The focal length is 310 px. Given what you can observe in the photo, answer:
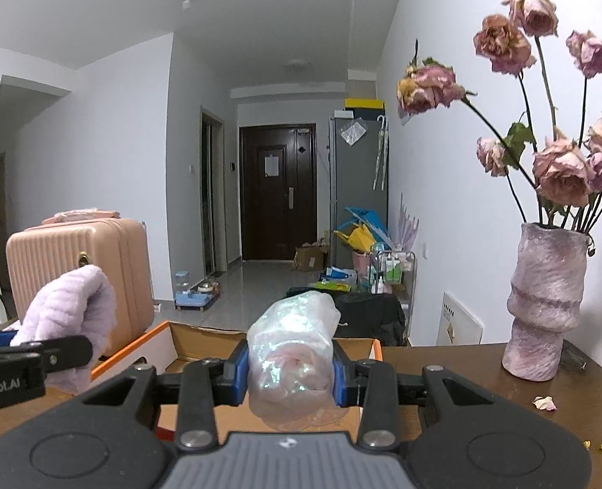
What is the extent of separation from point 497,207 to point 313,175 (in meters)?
3.914

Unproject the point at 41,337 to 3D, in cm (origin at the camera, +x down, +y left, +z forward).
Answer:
(5.0, 15.0, 12.7)

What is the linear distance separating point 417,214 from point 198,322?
6.396 ft

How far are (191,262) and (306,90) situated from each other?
9.571ft

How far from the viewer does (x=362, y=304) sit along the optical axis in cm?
114.2

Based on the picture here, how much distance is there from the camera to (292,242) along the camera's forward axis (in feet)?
15.868

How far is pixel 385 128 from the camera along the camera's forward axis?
277.2cm

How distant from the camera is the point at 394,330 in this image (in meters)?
1.086

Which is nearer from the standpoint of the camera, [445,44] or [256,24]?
[445,44]

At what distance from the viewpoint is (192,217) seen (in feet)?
10.456

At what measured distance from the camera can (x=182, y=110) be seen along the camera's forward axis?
278.1 cm

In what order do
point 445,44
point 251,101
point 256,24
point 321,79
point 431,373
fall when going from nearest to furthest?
point 431,373
point 445,44
point 256,24
point 321,79
point 251,101

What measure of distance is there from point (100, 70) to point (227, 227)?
2677 millimetres

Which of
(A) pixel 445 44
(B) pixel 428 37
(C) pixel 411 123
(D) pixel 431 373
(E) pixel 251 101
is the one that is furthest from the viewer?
(E) pixel 251 101

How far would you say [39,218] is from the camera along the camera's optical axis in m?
2.680

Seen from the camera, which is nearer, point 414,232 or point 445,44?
point 445,44

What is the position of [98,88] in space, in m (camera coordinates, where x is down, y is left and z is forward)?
(-1.694, 2.065, 2.440)

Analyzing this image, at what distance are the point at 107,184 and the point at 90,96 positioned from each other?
1.044 metres

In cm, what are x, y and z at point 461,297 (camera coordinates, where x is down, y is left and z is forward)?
(20.9, -67.9, 117.8)

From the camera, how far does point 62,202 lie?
2.633m

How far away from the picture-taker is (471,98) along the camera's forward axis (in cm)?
99.4

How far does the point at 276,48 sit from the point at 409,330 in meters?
3.145

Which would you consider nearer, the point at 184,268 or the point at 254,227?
the point at 184,268
